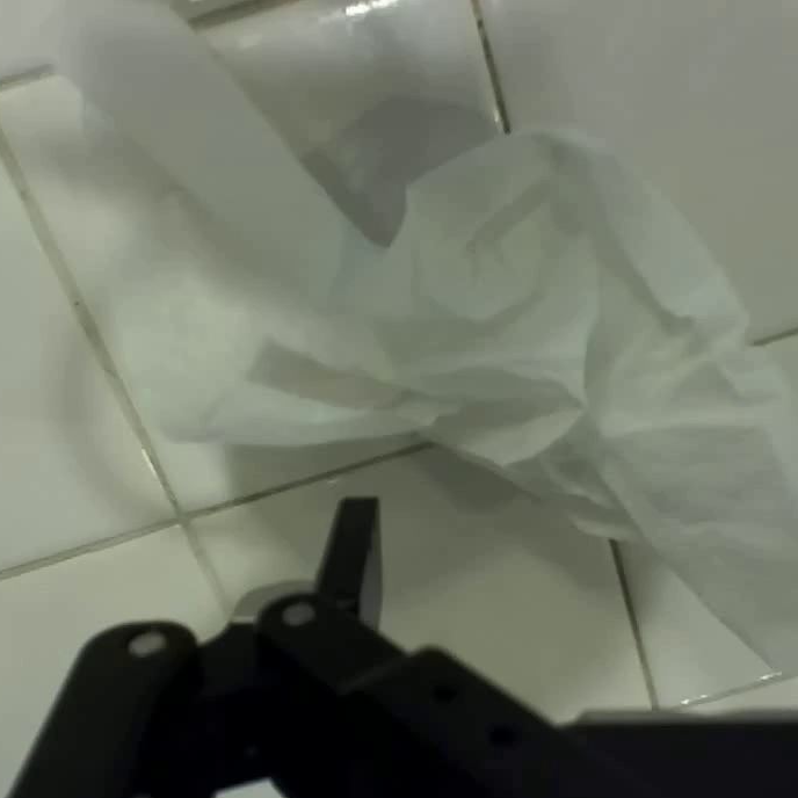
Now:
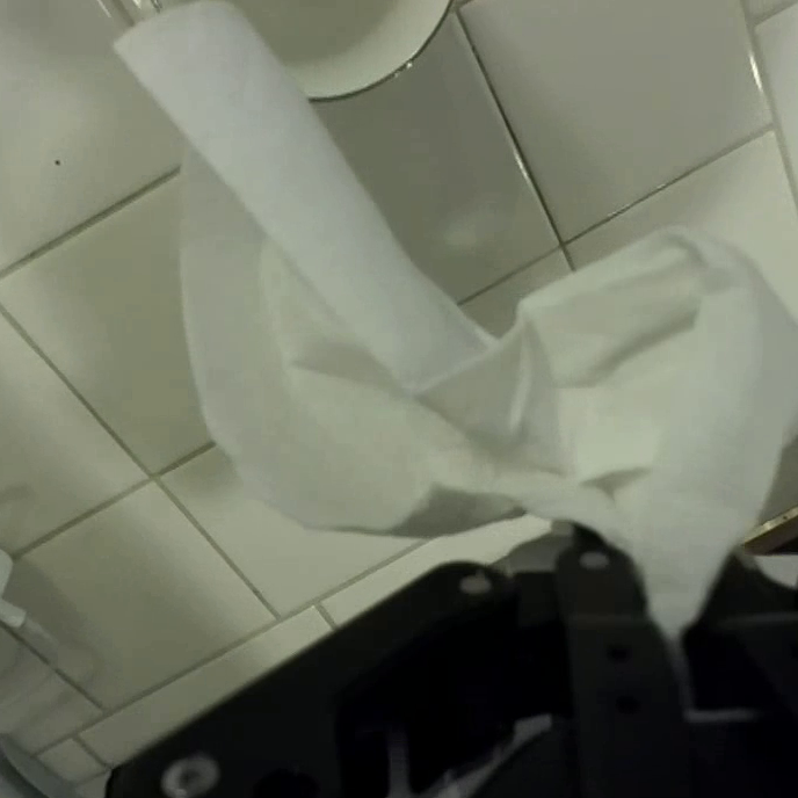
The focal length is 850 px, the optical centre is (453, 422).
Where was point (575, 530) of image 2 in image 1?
on the gripper
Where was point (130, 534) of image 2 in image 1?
out of view
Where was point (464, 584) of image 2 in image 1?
on the gripper
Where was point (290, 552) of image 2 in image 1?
hidden
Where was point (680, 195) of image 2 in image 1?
[789, 353]
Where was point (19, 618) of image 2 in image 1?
out of view
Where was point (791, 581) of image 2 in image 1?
on the gripper
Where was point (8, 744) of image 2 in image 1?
out of view
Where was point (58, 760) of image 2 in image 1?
out of view
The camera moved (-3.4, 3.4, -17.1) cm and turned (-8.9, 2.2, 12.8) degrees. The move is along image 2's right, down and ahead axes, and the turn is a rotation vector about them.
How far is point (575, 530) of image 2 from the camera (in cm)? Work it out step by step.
Same point in image 1: it moves with the camera, so can't triangulate
Estimated depth ≈ 14.2 cm
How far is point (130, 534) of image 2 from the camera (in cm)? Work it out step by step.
Same point in image 1: out of view, so can't triangulate
Estimated depth ≈ 42.2 cm
